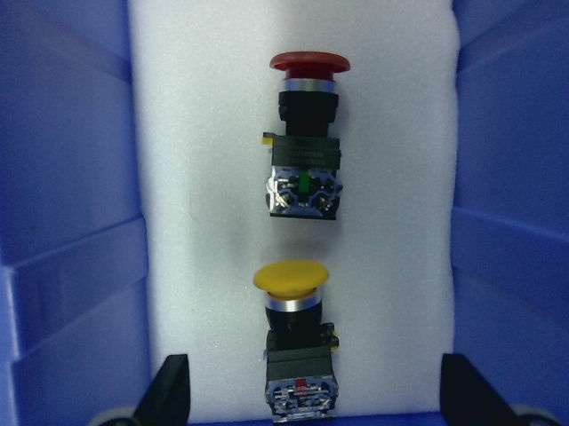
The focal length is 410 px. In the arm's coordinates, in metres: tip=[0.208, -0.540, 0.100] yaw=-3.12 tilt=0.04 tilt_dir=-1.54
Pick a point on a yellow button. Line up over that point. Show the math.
Yellow button: pixel (289, 279)
Where the gripper would land: (312, 321)
Offset right in the picture ≈ -0.012 m
Offset up in the picture ≈ 0.020 m
Picture right, in the arm's axes = (cos(yaw), sin(yaw)) = (cos(-3.12), sin(-3.12)) = (-1.000, -0.022)
Picture up, in the arm's axes = (-sin(yaw), cos(yaw)) = (0.022, -1.000)
Move = offset right · picture right + offset up · picture up = -0.012 · (-1.000, -0.022) + 0.020 · (0.022, -1.000) = (0.012, -0.020) m
Target = tip + move = (0.208, -0.540) + (0.012, -0.020) = (0.220, -0.560) m
Distance to move = √(0.012² + (-0.020)²) = 0.023 m
Already lined up (within 0.02 m)? 0.023 ≥ 0.02, so no
